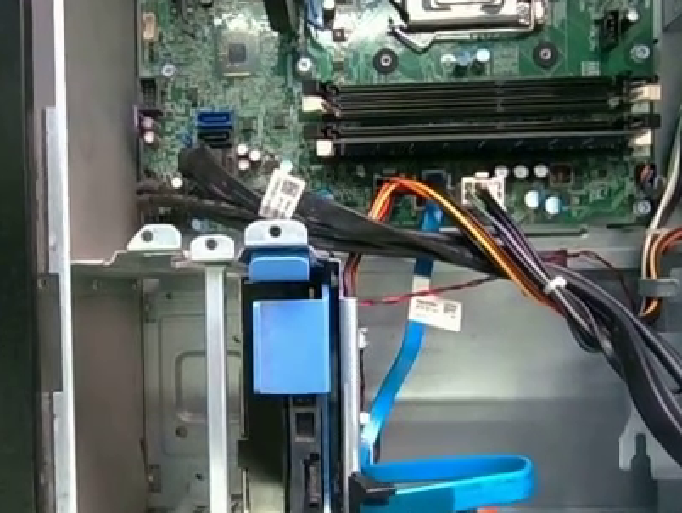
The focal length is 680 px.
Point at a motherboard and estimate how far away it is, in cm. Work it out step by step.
Location: (455, 43)
Edge pixels: (139, 63), (654, 63)
Size in pixels = 654 - 139 = 515 px
Actual size: about 24.3 cm
Depth = focal length * actual size / size in pixels = 680 * 24.3 / 515 = 32.1 cm
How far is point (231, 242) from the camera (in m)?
0.186
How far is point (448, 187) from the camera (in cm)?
31.1
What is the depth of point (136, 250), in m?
0.188
